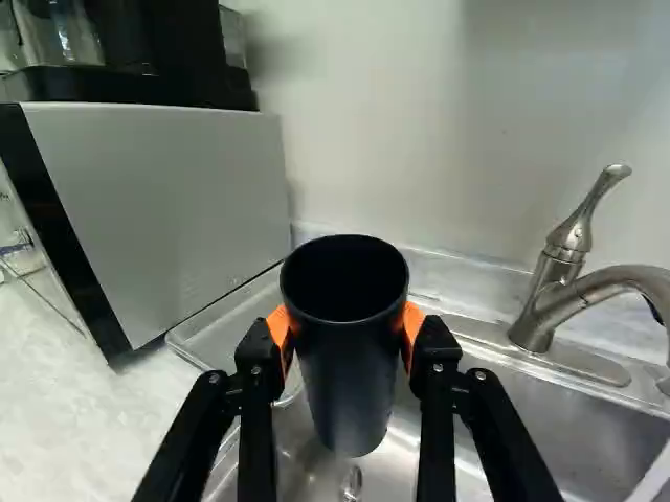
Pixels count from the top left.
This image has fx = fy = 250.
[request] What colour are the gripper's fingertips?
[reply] The gripper's fingertips are orange.
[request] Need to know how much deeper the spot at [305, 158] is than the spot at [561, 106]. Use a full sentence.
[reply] Depth-wise, the spot at [305, 158] exceeds the spot at [561, 106] by 22.0 cm.
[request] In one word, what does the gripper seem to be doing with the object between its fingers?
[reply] Holding
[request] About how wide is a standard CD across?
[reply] About 12 centimetres
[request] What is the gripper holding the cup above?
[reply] The gripper is holding the cup above a metal sink.
